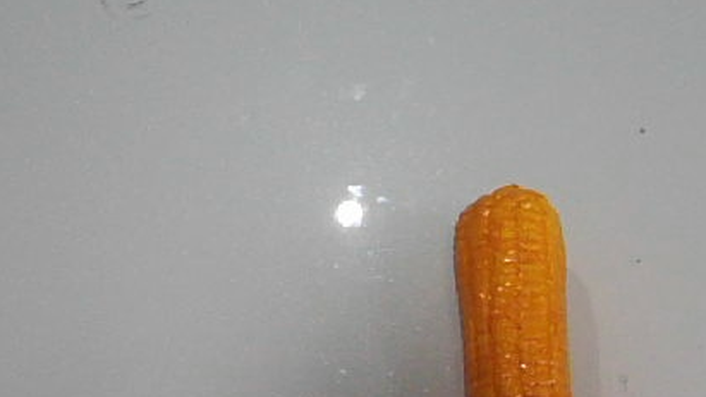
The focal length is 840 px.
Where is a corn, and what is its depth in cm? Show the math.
Location: (509, 244)
Edges: (465, 369), (567, 362)
Span in the image = sqrt((567 - 465)^2 + (369 - 362)^2) = 102 px
Physical span: about 3.7 cm
Distance = focal length * physical span / span in the image = 840 * 3.7 / 102 = 30.5 cm
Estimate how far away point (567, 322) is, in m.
0.319
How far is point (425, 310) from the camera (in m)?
0.364
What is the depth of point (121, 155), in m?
0.424
